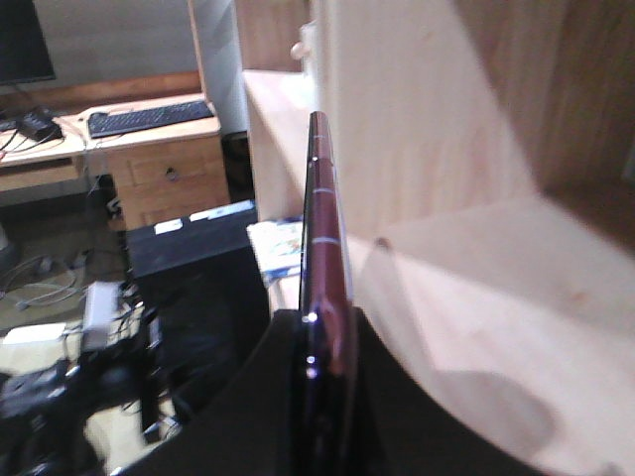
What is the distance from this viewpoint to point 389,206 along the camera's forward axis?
0.419 metres

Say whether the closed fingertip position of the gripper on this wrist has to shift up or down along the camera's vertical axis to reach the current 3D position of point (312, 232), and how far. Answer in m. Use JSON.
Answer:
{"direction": "up", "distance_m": 0.028}

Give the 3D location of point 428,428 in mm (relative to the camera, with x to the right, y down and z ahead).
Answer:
(16, 29, 70)

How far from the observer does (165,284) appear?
4.255ft

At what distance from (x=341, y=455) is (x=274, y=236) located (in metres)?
0.950

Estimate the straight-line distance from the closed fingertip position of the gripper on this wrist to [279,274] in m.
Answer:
0.795

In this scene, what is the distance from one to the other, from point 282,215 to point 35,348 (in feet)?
4.429

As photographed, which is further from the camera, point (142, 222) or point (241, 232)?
point (142, 222)

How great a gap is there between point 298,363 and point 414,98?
32.2cm

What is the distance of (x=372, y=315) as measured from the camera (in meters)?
0.348

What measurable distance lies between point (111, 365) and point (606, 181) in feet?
1.680

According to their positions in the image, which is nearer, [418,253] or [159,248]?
[418,253]

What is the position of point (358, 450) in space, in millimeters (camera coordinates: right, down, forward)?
(5, 30, 65)

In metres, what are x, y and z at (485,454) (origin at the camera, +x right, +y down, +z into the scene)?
(0.022, 0.030, 0.064)

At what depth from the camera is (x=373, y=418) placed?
72mm

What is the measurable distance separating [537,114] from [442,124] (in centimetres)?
9.0

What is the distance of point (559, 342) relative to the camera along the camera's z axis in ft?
1.035

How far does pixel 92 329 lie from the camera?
1.460 feet

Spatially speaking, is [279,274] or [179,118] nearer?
[279,274]

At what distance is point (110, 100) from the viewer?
2.164 metres

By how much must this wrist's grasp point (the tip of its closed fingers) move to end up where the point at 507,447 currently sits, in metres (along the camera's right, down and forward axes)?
(0.098, 0.086, 0.135)

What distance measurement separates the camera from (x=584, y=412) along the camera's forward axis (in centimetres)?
27.2

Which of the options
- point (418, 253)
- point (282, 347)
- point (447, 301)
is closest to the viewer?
point (282, 347)

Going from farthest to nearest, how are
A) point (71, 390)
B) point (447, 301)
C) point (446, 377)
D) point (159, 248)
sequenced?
point (159, 248) > point (71, 390) > point (447, 301) > point (446, 377)

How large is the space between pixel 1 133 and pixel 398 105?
1.768 m

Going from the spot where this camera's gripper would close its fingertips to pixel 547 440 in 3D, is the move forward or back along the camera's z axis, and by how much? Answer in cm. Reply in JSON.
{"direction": "forward", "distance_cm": 13.8}

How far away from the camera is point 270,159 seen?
3.345 feet
